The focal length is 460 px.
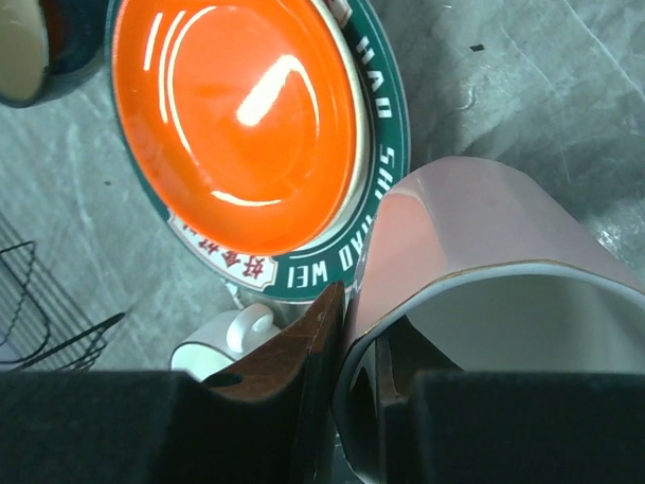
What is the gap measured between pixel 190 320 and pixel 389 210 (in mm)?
303

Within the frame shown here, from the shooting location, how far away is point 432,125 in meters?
0.21

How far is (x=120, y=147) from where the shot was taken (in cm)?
36.7

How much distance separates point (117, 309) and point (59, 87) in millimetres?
264

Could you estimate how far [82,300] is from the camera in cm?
52.4

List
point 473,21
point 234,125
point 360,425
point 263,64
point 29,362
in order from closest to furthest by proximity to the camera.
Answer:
point 360,425 < point 473,21 < point 263,64 < point 234,125 < point 29,362

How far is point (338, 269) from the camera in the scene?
9.73 inches

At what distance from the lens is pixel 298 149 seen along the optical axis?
8.99 inches

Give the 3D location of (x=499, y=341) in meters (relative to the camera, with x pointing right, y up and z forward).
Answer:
(0.060, -0.034, 0.149)

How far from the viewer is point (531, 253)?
0.304ft

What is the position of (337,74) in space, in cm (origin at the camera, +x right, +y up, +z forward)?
(0.6, 6.8, 18.7)

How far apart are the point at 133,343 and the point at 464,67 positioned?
0.43m

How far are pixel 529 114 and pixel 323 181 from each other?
0.10 meters

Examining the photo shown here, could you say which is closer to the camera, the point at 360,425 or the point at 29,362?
the point at 360,425

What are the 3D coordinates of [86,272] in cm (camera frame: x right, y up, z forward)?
(-23.4, -3.1, 48.9)

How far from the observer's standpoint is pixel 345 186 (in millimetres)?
211

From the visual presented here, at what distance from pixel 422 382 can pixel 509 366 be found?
0.13 metres

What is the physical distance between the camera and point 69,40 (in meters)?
0.26

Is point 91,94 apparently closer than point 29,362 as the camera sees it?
Yes

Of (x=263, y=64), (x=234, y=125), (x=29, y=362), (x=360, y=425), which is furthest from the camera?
(x=29, y=362)

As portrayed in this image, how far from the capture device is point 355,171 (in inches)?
8.05

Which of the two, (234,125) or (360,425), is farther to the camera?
(234,125)

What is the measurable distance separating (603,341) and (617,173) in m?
0.09
